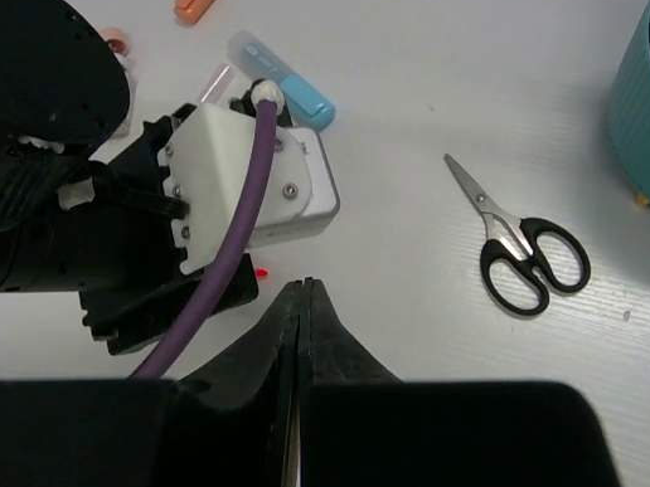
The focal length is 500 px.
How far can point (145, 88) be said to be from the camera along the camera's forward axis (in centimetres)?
41.6

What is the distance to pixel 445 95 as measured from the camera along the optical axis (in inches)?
13.66

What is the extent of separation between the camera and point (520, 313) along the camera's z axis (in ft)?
0.94

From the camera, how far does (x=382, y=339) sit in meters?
0.30

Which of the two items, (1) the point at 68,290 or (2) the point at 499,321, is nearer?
(1) the point at 68,290

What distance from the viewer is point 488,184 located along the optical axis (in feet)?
1.05

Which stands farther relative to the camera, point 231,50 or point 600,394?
point 231,50

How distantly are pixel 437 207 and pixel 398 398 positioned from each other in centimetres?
30.0

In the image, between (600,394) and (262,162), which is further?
(600,394)

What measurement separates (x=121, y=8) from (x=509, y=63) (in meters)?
0.35

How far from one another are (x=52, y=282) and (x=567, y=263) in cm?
26.7

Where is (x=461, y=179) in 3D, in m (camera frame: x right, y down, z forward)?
(0.089, -0.042, 0.324)

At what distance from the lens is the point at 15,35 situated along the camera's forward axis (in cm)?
12.3

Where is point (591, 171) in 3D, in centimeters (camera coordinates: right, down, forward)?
(16.5, -4.5, 30.6)

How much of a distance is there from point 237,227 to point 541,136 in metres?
0.24

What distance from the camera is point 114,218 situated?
20.1cm

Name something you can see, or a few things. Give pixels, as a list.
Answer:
- purple cable (224, 251)

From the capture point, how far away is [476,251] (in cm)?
30.8
